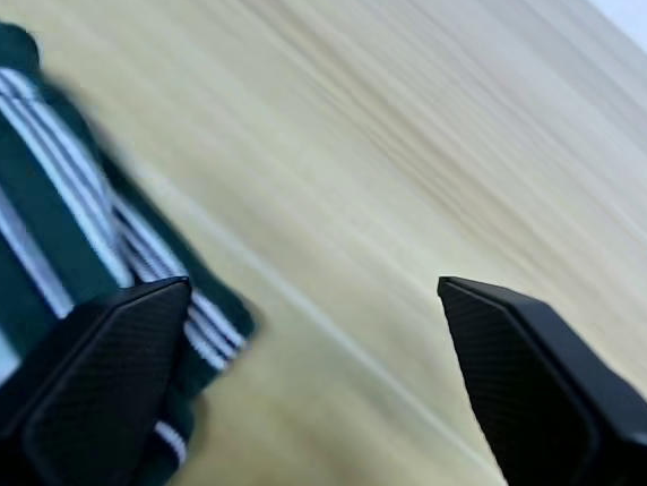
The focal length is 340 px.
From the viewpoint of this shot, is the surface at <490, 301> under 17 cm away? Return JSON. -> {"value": true}
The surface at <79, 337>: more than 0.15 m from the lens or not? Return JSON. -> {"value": false}
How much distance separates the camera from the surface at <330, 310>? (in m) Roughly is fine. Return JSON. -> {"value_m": 0.11}
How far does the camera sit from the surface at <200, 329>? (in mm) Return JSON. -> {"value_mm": 96}
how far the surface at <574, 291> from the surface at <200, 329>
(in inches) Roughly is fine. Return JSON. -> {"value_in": 7}
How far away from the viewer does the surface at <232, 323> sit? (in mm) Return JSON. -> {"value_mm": 100}
